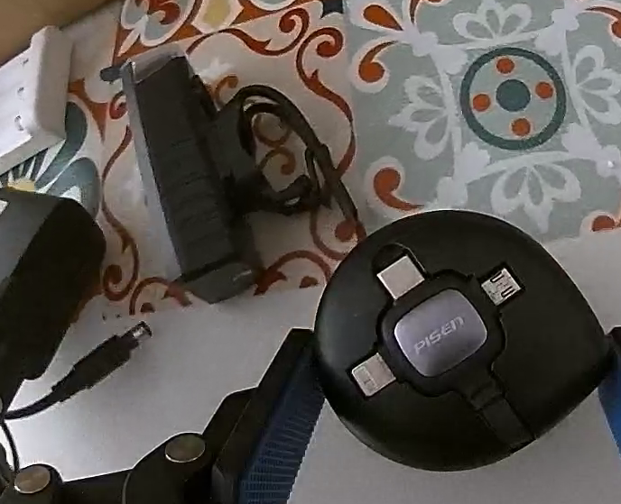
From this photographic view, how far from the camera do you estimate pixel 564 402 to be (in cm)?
9.6

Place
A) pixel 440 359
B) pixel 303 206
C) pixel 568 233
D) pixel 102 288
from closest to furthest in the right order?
pixel 440 359, pixel 568 233, pixel 303 206, pixel 102 288

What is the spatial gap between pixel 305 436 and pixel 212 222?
56 millimetres

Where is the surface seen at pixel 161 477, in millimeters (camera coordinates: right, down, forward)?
(-24, 33, 77)

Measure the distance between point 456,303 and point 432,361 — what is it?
0.039 ft

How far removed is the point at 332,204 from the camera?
0.506 ft

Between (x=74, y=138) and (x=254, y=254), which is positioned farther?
(x=74, y=138)

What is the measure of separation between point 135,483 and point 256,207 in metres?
0.096

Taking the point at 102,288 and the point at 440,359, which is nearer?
the point at 440,359

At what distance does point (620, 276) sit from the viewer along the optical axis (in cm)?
12.5

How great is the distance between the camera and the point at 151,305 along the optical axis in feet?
0.549

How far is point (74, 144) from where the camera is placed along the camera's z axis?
0.192m

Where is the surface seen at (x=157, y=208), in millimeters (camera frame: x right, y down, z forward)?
(-40, -10, 140)

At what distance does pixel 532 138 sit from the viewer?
13.8cm

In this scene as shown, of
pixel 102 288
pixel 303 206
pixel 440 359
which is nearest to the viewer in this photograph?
pixel 440 359

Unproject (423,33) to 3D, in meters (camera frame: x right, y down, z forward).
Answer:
(0.032, -0.066, 0.156)

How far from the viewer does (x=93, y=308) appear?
17.5cm

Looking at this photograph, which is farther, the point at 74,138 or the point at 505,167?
the point at 74,138

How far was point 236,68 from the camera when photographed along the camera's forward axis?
175mm

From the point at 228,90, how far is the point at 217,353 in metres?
0.081

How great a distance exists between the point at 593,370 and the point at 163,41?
0.570 feet

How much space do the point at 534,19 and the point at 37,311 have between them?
17.0 cm

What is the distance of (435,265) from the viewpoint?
10.7 centimetres
